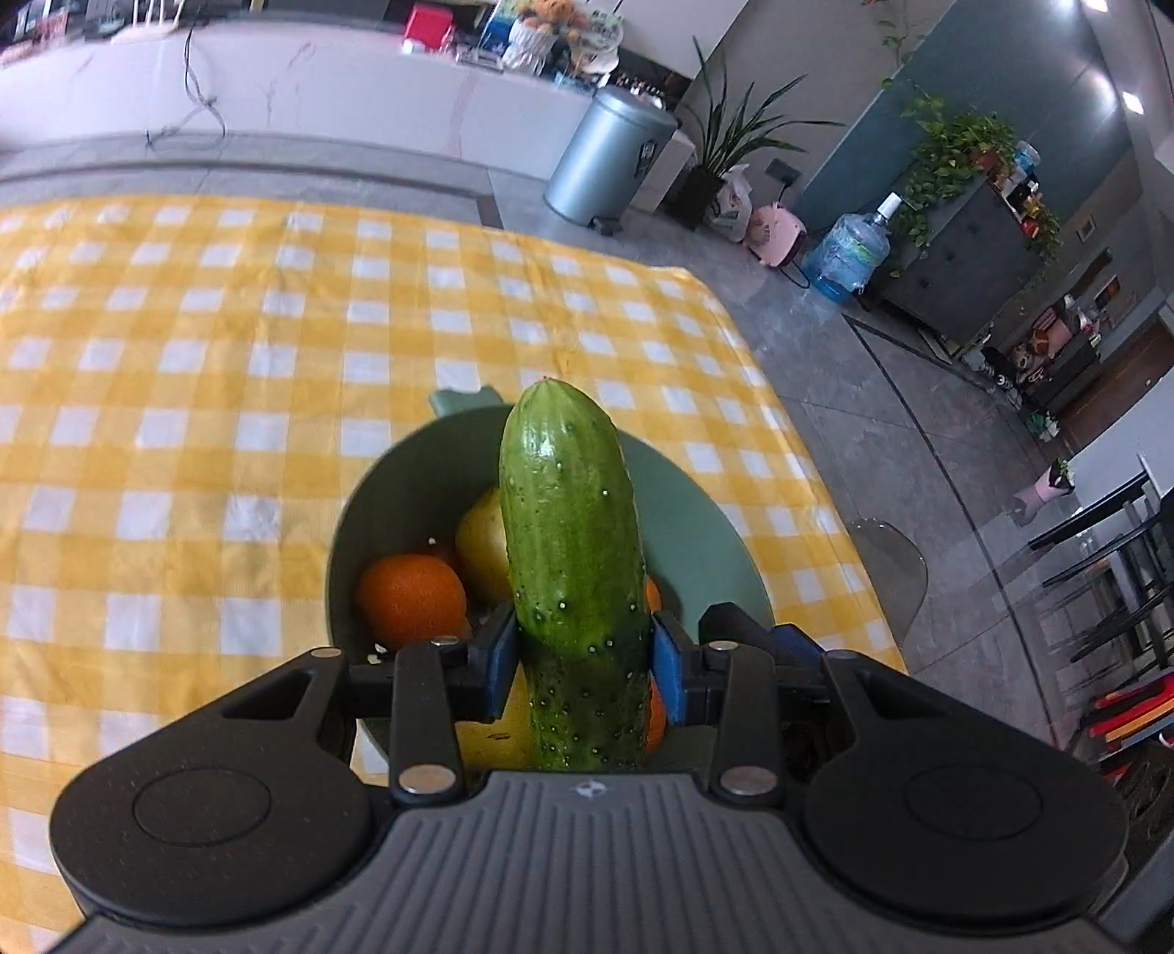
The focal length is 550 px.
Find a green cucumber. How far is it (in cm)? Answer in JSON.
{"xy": [569, 558], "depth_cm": 12.1}
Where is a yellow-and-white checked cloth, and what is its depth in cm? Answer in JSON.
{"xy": [184, 352], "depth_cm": 26.6}
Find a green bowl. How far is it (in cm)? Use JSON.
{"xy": [397, 477], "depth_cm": 21.4}
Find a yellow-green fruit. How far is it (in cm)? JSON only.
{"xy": [481, 547], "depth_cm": 24.3}
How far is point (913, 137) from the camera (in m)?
1.805
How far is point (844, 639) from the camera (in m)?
0.383
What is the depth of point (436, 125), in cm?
128.9
